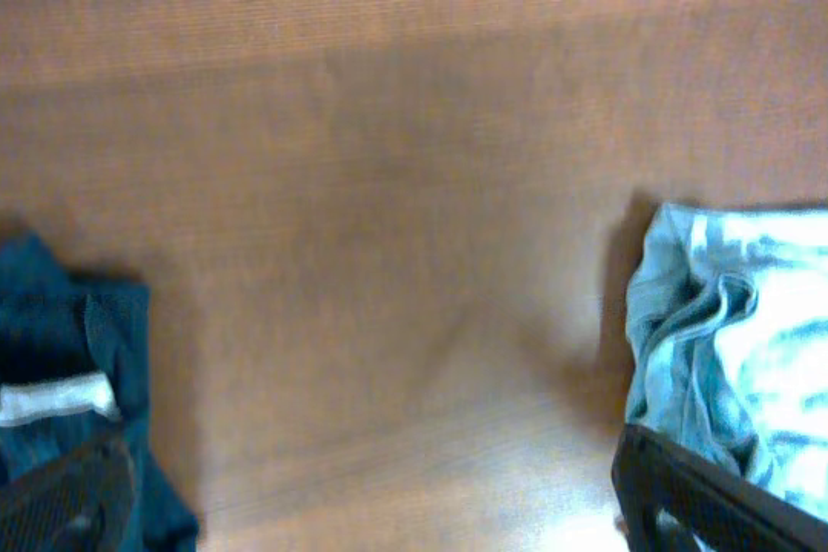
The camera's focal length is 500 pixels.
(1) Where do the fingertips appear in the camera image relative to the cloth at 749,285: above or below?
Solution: The fingertips appear below the cloth at 749,285 in the camera image.
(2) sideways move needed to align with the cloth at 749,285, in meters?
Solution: For the cloth at 749,285: 0.213 metres to the right.
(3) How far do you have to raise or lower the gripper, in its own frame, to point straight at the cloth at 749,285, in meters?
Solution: The gripper's vertical error to the cloth at 749,285, expressed in its own frame, is 0.057 metres down.
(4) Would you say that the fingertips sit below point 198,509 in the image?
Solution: No.
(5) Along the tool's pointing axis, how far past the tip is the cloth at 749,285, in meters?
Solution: 0.181 metres ahead.
